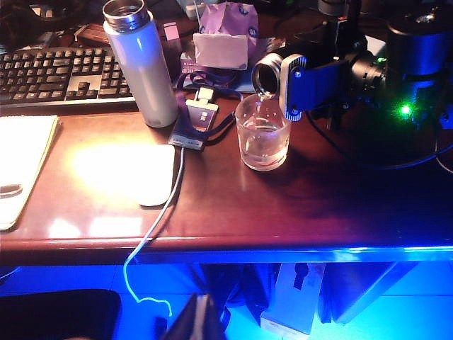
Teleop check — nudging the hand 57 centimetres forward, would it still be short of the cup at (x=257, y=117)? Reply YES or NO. NO.
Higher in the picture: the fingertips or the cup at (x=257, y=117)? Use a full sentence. The cup at (x=257, y=117) is higher in the picture.
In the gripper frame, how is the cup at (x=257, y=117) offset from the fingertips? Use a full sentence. You'd move 4.3 centimetres to the right, 8.6 centimetres down and 40.2 centimetres forward.
